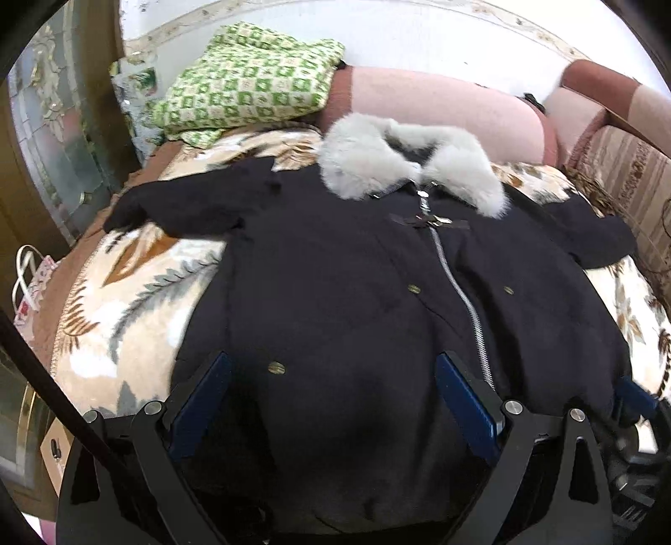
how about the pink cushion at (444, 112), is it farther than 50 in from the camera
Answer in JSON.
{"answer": false}
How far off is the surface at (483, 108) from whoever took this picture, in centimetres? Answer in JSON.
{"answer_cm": 53.6}
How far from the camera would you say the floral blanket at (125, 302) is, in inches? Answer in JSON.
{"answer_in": 10.4}
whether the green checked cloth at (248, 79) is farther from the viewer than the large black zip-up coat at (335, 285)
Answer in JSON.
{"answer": true}
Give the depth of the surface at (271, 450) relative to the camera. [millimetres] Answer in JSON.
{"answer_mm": 152}
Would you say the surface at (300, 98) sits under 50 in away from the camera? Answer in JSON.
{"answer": true}
